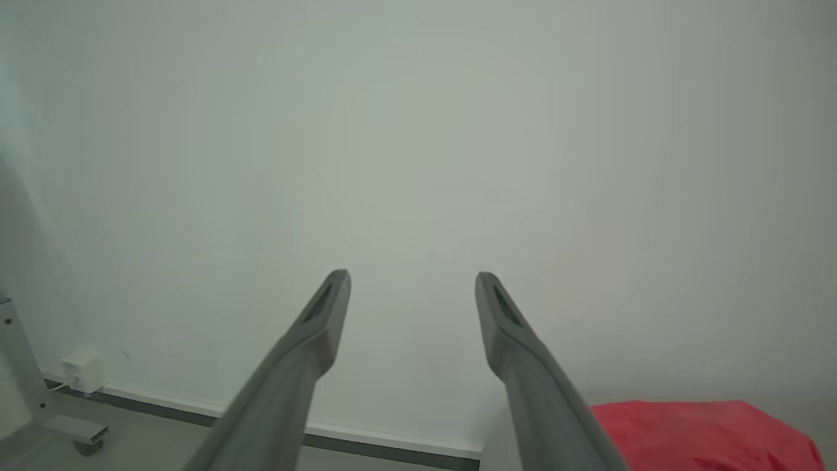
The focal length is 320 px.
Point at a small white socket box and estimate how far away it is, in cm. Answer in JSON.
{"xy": [84, 372], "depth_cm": 77.5}
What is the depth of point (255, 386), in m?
0.066
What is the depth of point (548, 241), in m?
0.515
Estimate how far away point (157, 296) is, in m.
0.707
